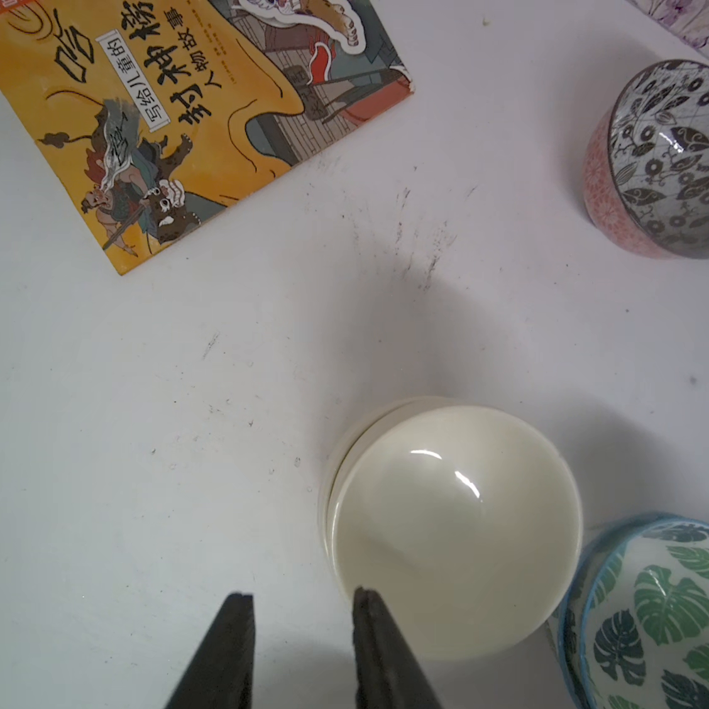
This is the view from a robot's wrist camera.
Report fingertip-to-glossy cream-white bowl at column 453, row 506 range. Write numbers in words.
seventeen centimetres
Report fingertip-to-orange picture book at column 172, row 100 range. Write numbers in words.
twenty-seven centimetres
Report fingertip-to-leaf bowl at column 675, row 640 range. Write numbers in words.
thirty centimetres
